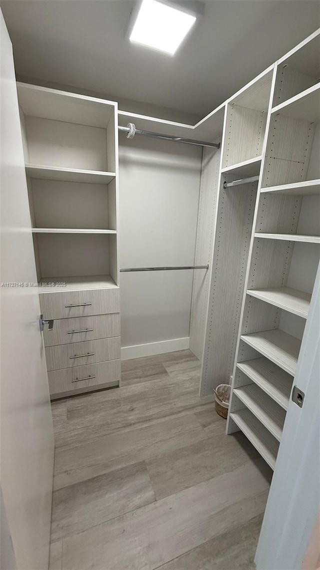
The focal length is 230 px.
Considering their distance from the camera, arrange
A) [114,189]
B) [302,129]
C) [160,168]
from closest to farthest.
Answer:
1. [302,129]
2. [114,189]
3. [160,168]

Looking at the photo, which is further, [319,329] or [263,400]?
[263,400]

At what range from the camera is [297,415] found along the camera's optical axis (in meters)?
0.74

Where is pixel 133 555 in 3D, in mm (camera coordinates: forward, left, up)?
(1039, 120, -1237)

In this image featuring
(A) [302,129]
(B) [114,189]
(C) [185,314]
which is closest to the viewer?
(A) [302,129]

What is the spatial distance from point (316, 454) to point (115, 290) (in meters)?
1.51

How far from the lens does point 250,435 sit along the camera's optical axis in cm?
144

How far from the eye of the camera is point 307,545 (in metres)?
0.73

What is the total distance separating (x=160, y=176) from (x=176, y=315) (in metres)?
1.48

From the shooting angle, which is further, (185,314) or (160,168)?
(185,314)

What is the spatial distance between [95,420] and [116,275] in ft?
3.75

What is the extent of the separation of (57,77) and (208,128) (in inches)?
46.3

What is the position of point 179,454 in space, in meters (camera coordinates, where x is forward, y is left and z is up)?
(1.50, -0.13, -1.12)

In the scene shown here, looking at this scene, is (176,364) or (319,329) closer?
(319,329)

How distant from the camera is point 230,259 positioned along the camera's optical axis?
179 centimetres

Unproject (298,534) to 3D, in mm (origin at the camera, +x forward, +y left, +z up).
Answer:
(756, -463, -832)

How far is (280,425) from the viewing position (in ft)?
4.19

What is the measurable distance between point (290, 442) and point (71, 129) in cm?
241

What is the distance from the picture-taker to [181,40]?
1266mm

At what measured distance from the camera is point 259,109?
1521 mm

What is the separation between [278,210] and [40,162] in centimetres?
181

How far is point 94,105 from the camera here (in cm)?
157

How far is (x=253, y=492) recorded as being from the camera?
4.26ft
